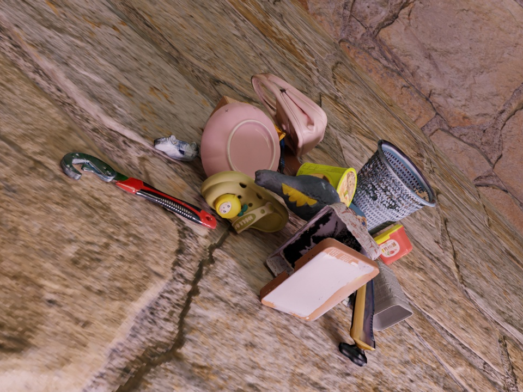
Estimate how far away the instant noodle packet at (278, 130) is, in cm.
125.1
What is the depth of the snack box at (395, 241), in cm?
132.8
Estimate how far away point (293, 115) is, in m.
1.228
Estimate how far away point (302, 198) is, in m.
0.973
